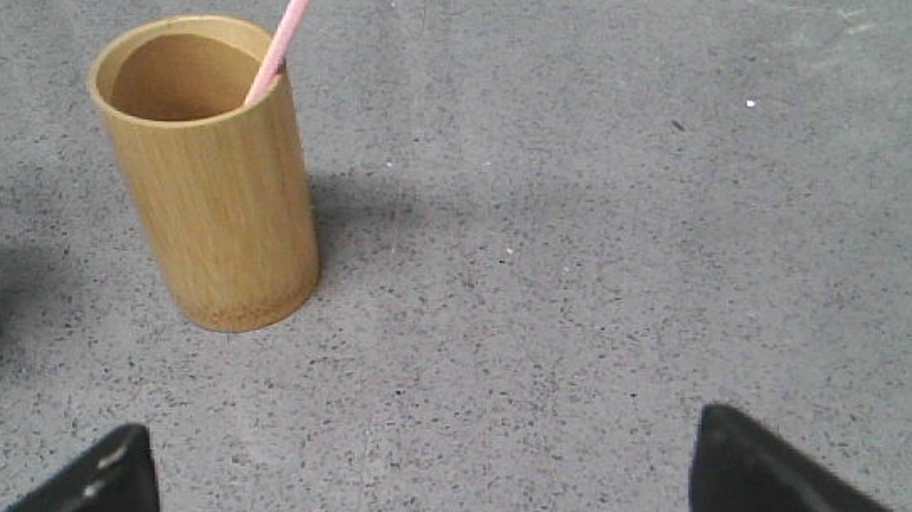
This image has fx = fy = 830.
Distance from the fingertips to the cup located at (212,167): 23.7 cm.
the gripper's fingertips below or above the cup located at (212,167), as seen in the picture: Below.
